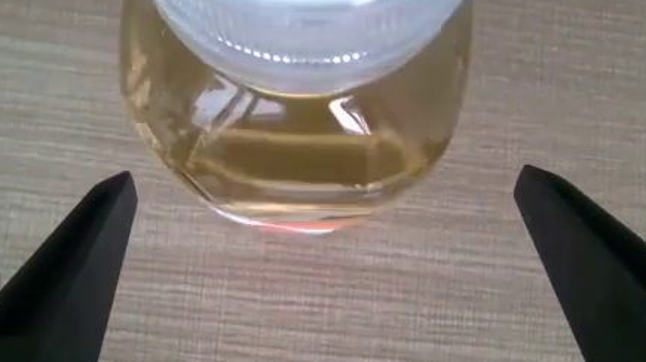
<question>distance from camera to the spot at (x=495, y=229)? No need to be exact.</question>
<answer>23 cm</answer>
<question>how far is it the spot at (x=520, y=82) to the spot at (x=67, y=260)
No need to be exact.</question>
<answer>22 cm</answer>
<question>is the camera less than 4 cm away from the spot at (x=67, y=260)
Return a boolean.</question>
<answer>false</answer>
